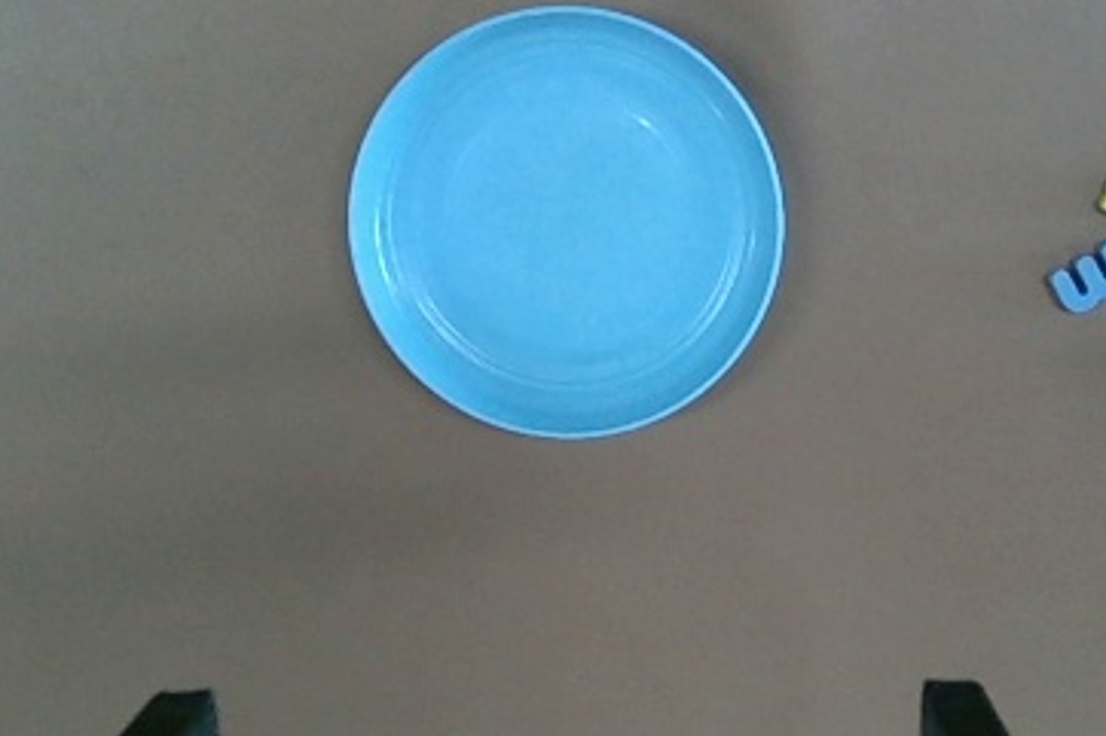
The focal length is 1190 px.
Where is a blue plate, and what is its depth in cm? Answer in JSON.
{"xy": [566, 224], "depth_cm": 55.7}
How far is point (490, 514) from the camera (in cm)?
58.6
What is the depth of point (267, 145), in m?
0.557
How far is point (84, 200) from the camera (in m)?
0.561
